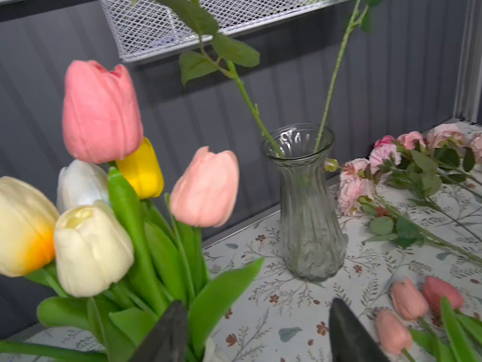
Stretching a string straight from the camera to each, which of the pink tulip @ column 103, row 124 or the salmon-pink tulip @ column 411, row 305 needs more string?
a: the pink tulip
b: the salmon-pink tulip
b
If a detector's box slid from the pink tulip @ column 103, row 124 onto the salmon-pink tulip @ column 411, row 305 by mistake, did it slide left or right?
a: left
b: right
b
Rejecting the object shown lower in the frame, which of the pink tulip @ column 103, row 124 or the salmon-pink tulip @ column 411, row 305 would be chosen?
a: the pink tulip
b: the salmon-pink tulip
a
Imagine walking toward the camera from a point far beyond both objects along its line of sight. Which would you reach first, the pink tulip @ column 103, row 124 or the salmon-pink tulip @ column 411, row 305?
a: the salmon-pink tulip
b: the pink tulip
a
Turned upside down, would this picture show the salmon-pink tulip @ column 411, row 305 on the gripper's left?
a: no
b: yes
b
